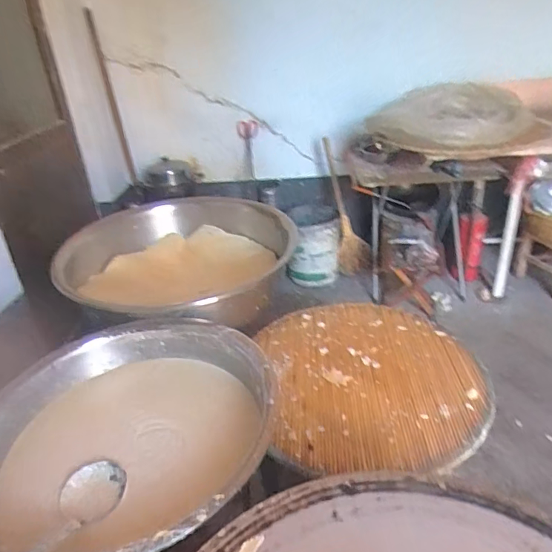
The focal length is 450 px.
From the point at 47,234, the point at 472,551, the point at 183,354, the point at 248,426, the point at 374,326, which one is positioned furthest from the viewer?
the point at 47,234

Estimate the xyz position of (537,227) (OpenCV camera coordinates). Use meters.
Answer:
(1.226, -0.228, 2.117)

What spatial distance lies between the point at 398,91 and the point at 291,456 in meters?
2.021

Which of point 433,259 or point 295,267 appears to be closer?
point 433,259

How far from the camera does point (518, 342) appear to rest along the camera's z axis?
191.8 centimetres

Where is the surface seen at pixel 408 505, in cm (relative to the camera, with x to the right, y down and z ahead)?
(17.3, 30.0, 58.8)

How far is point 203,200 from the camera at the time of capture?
1.603m

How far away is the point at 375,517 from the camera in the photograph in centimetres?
57.3

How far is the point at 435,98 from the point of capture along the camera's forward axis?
6.928ft

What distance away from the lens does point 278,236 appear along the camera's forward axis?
159.4 centimetres

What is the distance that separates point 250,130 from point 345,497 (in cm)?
218.7

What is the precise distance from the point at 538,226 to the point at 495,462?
1168mm

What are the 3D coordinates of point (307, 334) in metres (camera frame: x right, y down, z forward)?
(0.086, 0.160, 1.223)

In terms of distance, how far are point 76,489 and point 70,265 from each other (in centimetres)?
63.1

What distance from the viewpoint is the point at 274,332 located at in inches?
49.49

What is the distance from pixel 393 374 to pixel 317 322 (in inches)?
10.97

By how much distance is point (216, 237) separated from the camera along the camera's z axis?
157.0 centimetres

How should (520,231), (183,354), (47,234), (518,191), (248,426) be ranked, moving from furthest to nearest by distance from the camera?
1. (520,231)
2. (518,191)
3. (47,234)
4. (183,354)
5. (248,426)

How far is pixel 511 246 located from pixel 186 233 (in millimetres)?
1567

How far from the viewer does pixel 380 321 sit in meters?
1.257

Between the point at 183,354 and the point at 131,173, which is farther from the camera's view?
the point at 131,173

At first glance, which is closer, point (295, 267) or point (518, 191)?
point (518, 191)

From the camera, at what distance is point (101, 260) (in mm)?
1408
